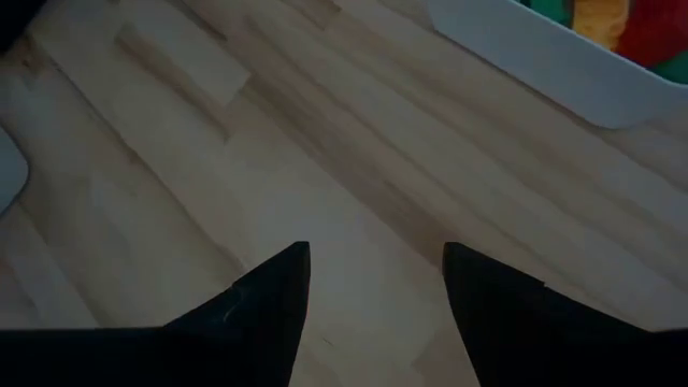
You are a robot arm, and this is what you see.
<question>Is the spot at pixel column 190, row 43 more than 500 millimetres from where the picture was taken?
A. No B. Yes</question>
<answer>A</answer>
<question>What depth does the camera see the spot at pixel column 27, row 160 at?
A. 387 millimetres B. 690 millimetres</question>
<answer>A</answer>
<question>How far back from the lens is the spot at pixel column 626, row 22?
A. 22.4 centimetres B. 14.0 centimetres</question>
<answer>A</answer>
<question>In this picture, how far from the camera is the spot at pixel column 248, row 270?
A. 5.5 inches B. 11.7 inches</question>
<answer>B</answer>
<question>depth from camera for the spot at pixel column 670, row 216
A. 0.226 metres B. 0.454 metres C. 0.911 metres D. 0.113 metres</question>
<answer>A</answer>
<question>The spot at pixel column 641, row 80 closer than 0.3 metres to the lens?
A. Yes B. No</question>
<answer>A</answer>
